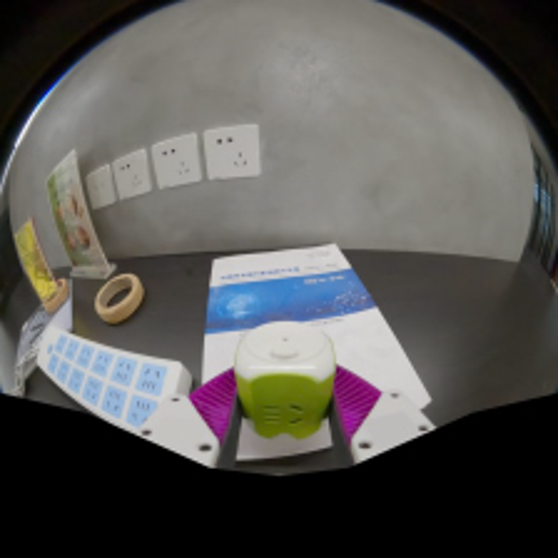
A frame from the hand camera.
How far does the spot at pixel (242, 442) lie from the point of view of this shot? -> About 143 mm
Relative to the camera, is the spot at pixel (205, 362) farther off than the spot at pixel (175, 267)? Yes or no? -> No
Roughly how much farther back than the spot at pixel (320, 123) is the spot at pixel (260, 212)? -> About 98 mm
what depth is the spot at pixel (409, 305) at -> About 281 mm
